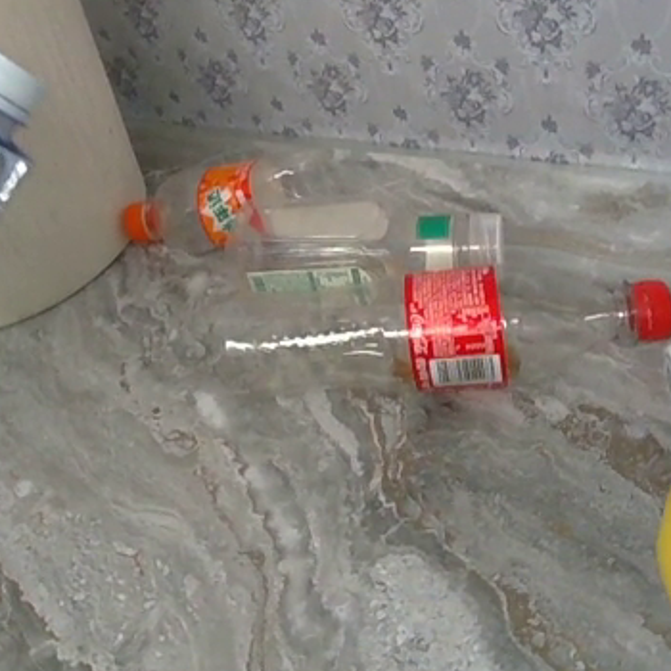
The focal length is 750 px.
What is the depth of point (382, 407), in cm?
40.4
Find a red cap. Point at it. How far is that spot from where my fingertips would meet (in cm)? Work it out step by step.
Where the fingertips would meet: at (292, 523), depth ≈ 9.3 cm
Red cap: at (654, 317), depth ≈ 35.5 cm
Ahead = object depth − fingertip depth = 35.5 − 9.3 = 26.2 cm
Right of the fingertips ≈ 17.5 cm
Down from the fingertips ≈ 0.1 cm
Distance = √(ahead² + right² + down²) = √(26.2² + 17.5² + 0.1²) = 31.5 cm
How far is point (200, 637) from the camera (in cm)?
33.5
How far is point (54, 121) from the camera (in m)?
0.484
